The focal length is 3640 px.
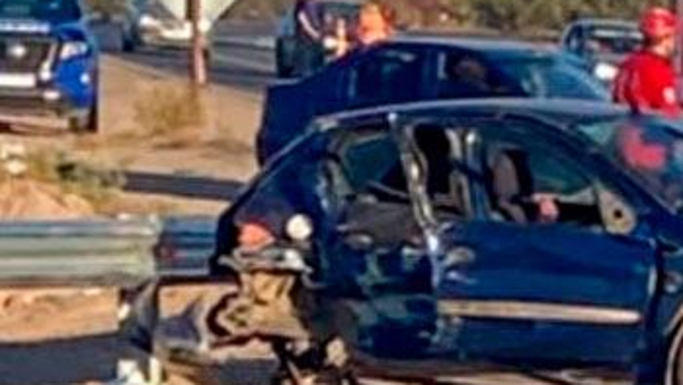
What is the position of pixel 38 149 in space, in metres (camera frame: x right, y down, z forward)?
(-3.07, -0.43, 36.94)

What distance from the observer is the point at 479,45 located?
93.3 ft

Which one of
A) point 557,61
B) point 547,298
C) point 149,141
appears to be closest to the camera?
point 547,298

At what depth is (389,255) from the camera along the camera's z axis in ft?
58.2

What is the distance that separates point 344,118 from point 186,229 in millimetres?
1290

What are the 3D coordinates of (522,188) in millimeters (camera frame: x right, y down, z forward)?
(881, -19, 17764)

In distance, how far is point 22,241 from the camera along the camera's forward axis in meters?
19.1

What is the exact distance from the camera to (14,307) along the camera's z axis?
25.0 meters

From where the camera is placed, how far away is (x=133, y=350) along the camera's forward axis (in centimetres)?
1893

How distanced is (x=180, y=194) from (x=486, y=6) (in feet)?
153

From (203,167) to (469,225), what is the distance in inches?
795

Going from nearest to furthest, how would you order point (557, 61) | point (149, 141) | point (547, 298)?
1. point (547, 298)
2. point (557, 61)
3. point (149, 141)

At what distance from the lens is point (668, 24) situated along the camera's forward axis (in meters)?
24.6

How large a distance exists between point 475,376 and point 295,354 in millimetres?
1022

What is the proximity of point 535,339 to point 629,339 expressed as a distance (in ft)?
1.50

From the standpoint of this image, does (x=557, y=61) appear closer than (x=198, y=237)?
No

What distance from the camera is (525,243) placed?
1745cm

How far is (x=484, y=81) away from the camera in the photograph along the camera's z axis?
1088 inches

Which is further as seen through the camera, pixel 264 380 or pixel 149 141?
pixel 149 141

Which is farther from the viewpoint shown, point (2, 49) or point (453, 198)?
point (2, 49)

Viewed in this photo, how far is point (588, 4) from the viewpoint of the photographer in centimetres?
7680

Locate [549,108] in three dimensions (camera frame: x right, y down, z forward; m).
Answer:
(1.04, -0.42, 18.21)

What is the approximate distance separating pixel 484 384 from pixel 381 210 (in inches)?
39.2
